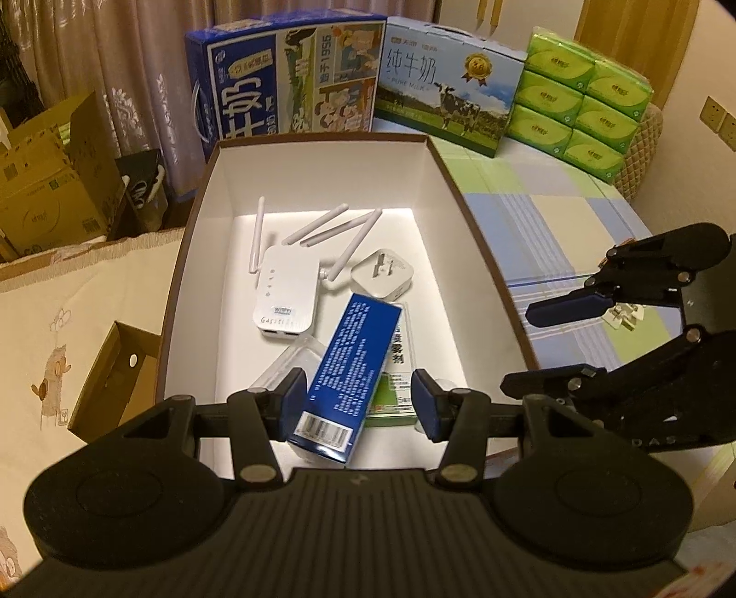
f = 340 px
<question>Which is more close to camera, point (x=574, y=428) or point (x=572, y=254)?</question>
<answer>point (x=574, y=428)</answer>
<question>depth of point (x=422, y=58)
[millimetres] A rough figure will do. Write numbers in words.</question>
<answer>four hundred eighty-one millimetres</answer>
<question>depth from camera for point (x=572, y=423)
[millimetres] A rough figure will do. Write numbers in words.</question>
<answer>seventy millimetres</answer>
